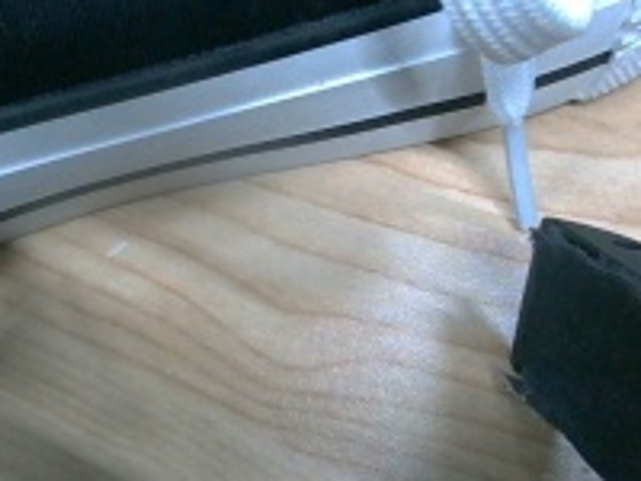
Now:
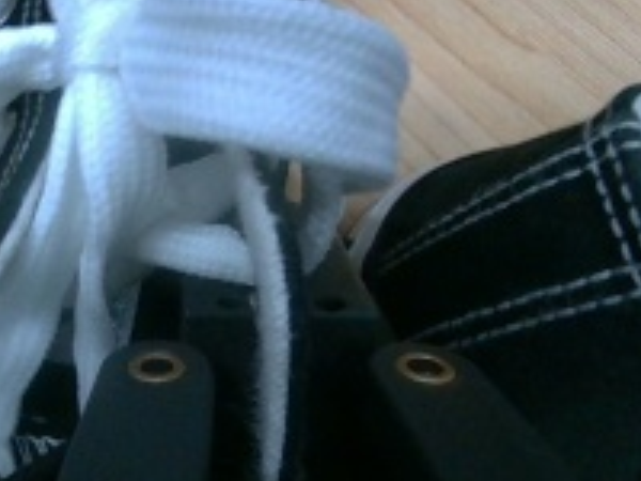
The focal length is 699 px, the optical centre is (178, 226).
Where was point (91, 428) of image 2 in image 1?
on the gripper
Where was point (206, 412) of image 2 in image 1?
on the gripper
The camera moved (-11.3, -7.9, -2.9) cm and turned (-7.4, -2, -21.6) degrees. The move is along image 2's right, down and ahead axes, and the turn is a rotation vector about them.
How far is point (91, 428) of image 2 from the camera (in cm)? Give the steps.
Same point in image 1: it moves with the camera, so can't triangulate
Depth by eye ≈ 6.2 cm
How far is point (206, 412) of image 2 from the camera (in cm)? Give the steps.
Same point in image 1: it moves with the camera, so can't triangulate
Depth by eye ≈ 6.5 cm
